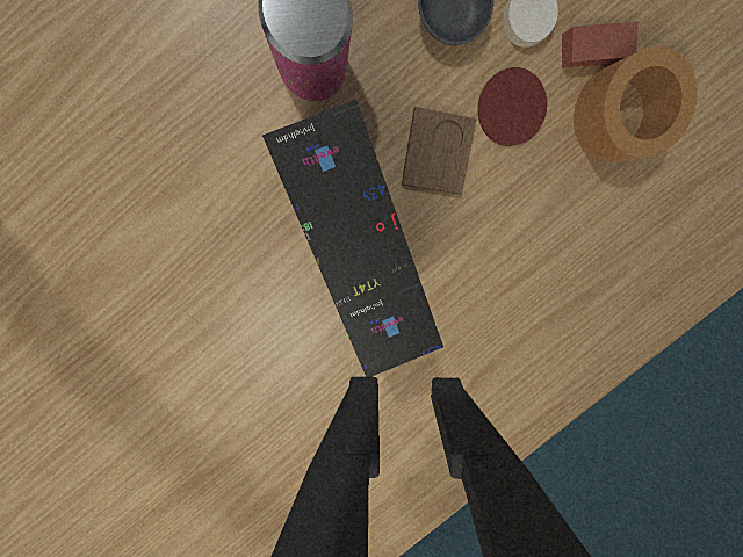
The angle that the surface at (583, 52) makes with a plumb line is 90°.
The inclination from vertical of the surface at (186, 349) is 90°.
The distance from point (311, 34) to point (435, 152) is 185 mm.
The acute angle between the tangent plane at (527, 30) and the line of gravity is 90°.
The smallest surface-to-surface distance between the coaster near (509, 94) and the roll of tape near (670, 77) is 39 mm.
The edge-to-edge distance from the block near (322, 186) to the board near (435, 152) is 46 mm.
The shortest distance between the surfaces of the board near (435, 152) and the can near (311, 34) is 84 mm.
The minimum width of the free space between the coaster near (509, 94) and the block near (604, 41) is 32 mm.
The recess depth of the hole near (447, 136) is 4 mm.
